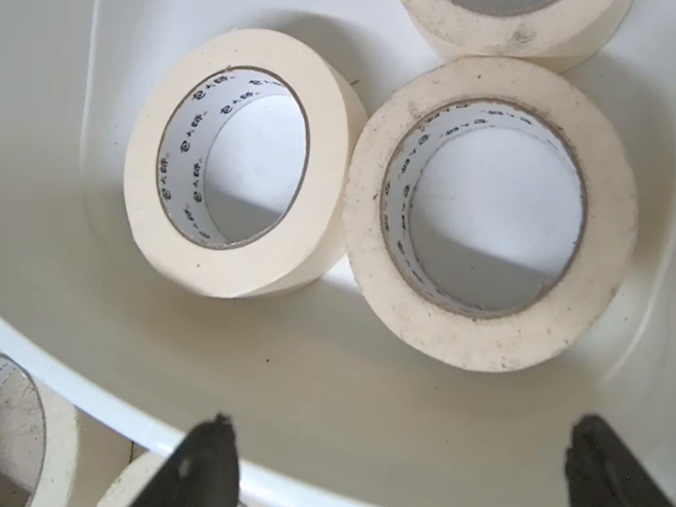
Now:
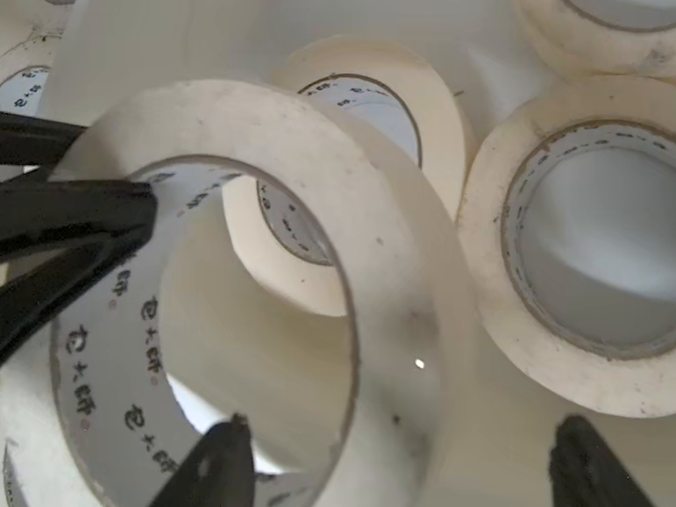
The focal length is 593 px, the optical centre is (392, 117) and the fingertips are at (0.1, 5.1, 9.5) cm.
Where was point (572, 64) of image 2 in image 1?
[448, 49]
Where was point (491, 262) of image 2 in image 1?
[370, 237]
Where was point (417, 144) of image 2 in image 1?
[305, 130]
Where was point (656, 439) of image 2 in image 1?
[513, 390]
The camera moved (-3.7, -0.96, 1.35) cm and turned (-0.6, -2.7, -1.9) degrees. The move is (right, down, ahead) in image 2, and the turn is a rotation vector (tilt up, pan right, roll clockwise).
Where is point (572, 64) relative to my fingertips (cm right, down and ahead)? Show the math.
In image 1: (448, 49)
Lens distortion: small
With the camera's turn undone = (448, 49) rotated by (0.6, 2.7, 1.9) degrees = (479, 45)
Parallax in x = 479 - 572 = -93 px
Pixels from centre = 479 - 392 = 87 px
Depth = (focal length × move right - pixels from centre × move ahead) / parallax = (593 × (-3.7) - 87 × 1.35) / (-93) = (-2194.1 - 117.45) / (-93) = -2311.55 / (-93) = 24.9 cm
Right of the camera = (x - centre x) × depth / focal length = (572 - 392) × 24.9 / 593 = 7.6 cm
Down from the camera = (y - centre y) × depth / focal length = (64 - 117) × 24.9 / 593 = -2.2 cm
Offset = (right, down, depth) - fingertips = (7.6, -2.2, 24.9) - (0.1, 5.1, 9.5) = (7.5, -7.3, 15.4) cm
Is that point where the fingertips would close? no
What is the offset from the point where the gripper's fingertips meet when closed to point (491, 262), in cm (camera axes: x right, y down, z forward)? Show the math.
In image 1: (370, 237)
Lens distortion: small
With the camera's turn undone = (370, 237) rotated by (0.6, 2.7, 1.9) degrees = (394, 230)
Parallax in x = 394 - 491 = -97 px
Pixels from centre = 394 - 392 = 2 px
Depth = (focal length × move right - pixels from centre × move ahead) / parallax = (593 × (-3.7) - 2 × 1.35) / (-97) = (-2194.1 - 2.7) / (-97) = -2196.8 / (-97) = 22.6 cm
Right of the camera ≈ 3.8 cm
Down from the camera ≈ 5.2 cm
Offset = (right, down, depth) - fingertips = (3.8, 5.2, 22.6) - (0.1, 5.1, 9.5) = (3.7, 0.1, 13.1) cm
Is that point where the fingertips would close? no
